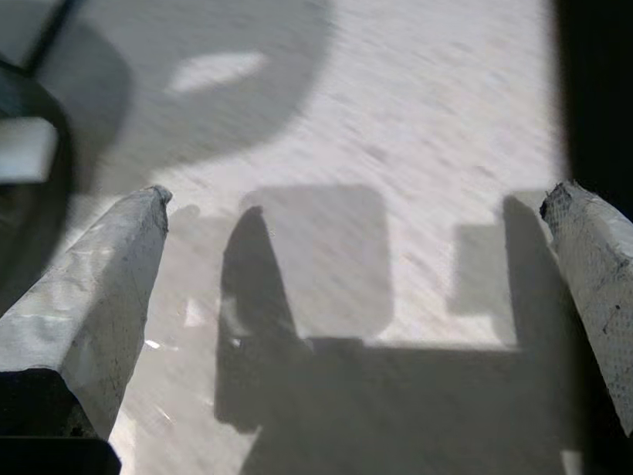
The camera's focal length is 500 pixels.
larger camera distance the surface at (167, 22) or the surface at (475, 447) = The surface at (167, 22).
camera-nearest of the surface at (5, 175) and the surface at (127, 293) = The surface at (127, 293).
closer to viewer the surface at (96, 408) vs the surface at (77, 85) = The surface at (96, 408).
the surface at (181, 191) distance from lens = 17 cm.
